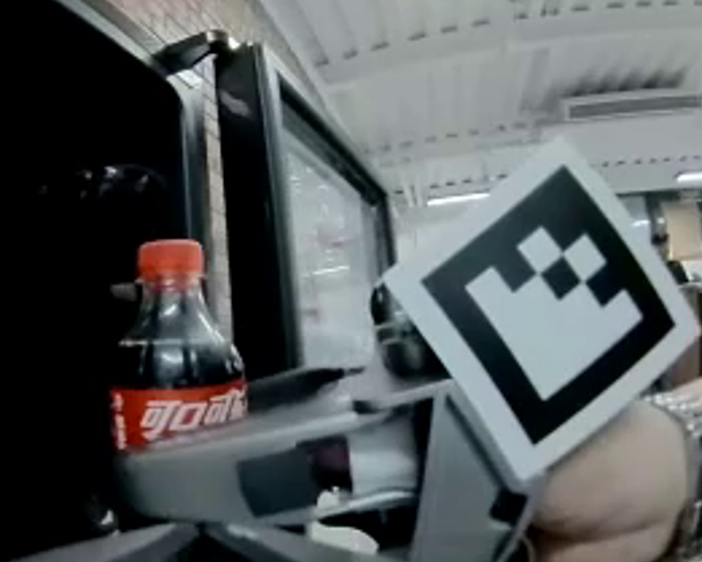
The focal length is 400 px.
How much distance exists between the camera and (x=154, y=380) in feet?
0.44

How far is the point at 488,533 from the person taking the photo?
105mm

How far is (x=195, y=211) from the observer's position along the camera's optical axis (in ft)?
0.91

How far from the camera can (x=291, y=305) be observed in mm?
265

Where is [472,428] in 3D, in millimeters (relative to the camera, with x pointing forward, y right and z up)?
(104, 32, -36)

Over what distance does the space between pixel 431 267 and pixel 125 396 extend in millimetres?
116

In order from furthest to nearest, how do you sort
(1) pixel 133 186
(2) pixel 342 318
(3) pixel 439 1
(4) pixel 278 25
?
(3) pixel 439 1
(4) pixel 278 25
(2) pixel 342 318
(1) pixel 133 186

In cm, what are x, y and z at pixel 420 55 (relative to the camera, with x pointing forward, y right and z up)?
(301.4, 59.1, 164.3)

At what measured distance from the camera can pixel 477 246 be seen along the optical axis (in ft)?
0.36

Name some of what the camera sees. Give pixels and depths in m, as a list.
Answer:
- bottle (178,361): 0.140 m

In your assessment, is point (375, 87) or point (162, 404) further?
point (375, 87)

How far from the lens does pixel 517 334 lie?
0.10m

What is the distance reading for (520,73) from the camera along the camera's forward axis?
11.645ft

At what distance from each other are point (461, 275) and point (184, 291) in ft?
0.35

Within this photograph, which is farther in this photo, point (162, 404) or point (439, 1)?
point (439, 1)

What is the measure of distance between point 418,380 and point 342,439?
0.094ft

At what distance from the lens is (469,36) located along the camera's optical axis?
116.09 inches

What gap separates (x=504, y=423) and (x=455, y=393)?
0.01 m
